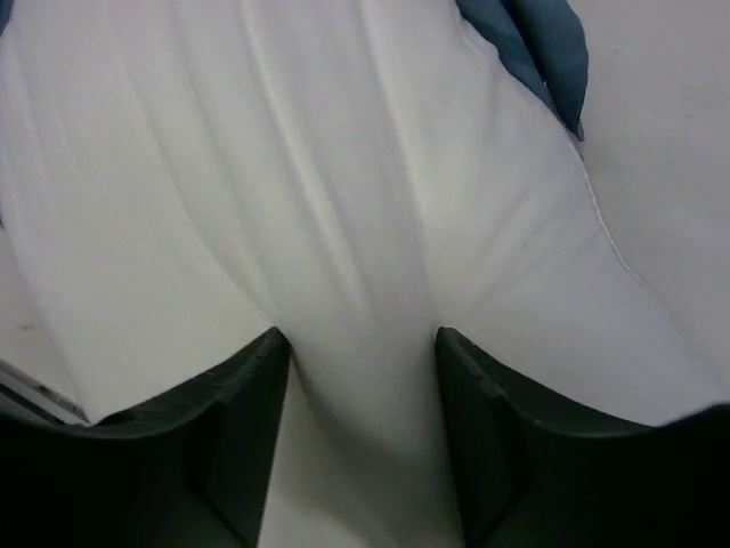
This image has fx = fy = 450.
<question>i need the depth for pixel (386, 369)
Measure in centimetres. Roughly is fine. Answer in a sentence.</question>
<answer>The distance from the camera to pixel (386, 369) is 14 centimetres.</answer>
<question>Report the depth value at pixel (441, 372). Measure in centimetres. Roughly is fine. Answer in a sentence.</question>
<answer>Pixel (441, 372) is at a depth of 14 centimetres.</answer>
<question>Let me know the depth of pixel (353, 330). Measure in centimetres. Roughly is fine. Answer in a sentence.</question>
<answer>From the lens, pixel (353, 330) is about 14 centimetres away.</answer>
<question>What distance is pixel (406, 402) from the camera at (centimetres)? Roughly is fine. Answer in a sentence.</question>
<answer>The estimated depth of pixel (406, 402) from the camera is 14 centimetres.</answer>
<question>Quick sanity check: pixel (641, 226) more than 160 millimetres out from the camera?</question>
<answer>yes</answer>
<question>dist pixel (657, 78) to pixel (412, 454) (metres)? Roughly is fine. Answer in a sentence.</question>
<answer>Measured point to point, pixel (657, 78) and pixel (412, 454) are 0.31 metres apart.</answer>
